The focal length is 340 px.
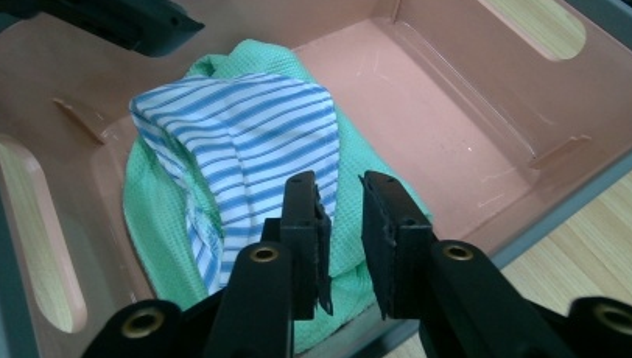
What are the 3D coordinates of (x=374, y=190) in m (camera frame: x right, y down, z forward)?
(0.016, 0.003, 0.093)

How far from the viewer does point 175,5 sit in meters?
0.124

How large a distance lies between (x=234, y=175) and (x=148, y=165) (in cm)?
6.1

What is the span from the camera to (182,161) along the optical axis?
177mm

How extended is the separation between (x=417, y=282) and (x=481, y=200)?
14.9cm

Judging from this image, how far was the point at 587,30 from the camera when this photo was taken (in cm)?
17.2

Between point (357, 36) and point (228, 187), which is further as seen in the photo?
point (357, 36)

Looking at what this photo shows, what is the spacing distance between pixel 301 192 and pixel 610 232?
21.9 cm

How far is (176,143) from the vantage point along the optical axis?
0.576 feet

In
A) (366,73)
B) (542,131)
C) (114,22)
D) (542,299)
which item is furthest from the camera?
(366,73)

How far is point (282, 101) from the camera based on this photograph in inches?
7.36

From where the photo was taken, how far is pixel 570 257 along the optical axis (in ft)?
0.653

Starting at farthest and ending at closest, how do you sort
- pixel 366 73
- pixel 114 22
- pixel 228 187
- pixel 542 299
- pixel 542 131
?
pixel 366 73 > pixel 542 131 > pixel 542 299 > pixel 228 187 > pixel 114 22

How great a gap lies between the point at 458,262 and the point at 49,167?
0.579ft

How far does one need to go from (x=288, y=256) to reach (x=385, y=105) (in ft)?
0.602

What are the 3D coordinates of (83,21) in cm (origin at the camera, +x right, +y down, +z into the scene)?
(-7.3, -4.9, 10.3)

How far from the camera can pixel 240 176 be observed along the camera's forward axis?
16.8 centimetres

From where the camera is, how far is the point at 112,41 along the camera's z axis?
0.371ft

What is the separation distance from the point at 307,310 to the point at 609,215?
229 mm

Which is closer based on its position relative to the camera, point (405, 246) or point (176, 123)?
point (405, 246)

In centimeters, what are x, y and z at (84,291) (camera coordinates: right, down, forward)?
(-9.0, 4.4, 13.0)

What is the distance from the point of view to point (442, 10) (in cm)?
23.3
